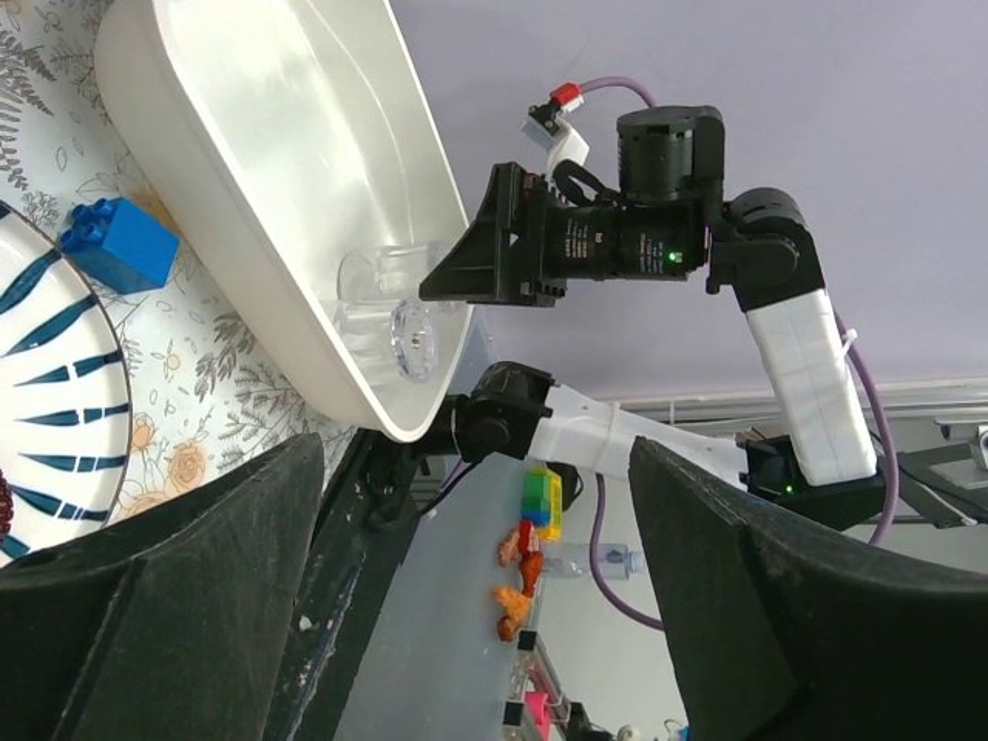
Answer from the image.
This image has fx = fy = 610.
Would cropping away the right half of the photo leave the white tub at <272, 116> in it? Yes
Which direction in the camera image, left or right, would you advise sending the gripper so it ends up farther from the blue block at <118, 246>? Right
